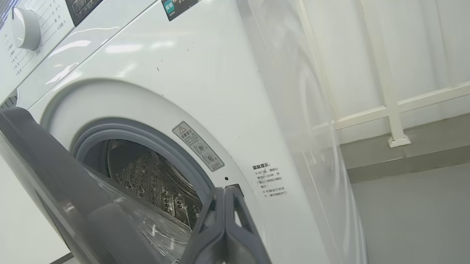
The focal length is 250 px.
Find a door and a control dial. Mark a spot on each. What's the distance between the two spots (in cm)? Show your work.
Door: at (59, 175), depth: about 17.6 cm
Control dial: at (24, 27), depth: about 32.0 cm
Offset across the image: about 23.0 cm
Depth offset = 32.0 - 17.6 = 14.4 cm
Straight-line distance = sqrt(offset across the image^2 + depth offset^2) = sqrt(23.0^2 + 14.4^2) = 27.1 cm
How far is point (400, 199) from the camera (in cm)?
76.2
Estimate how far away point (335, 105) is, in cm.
94.0
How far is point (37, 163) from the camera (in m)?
0.173
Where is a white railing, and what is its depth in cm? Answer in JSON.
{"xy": [402, 103], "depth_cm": 82.1}
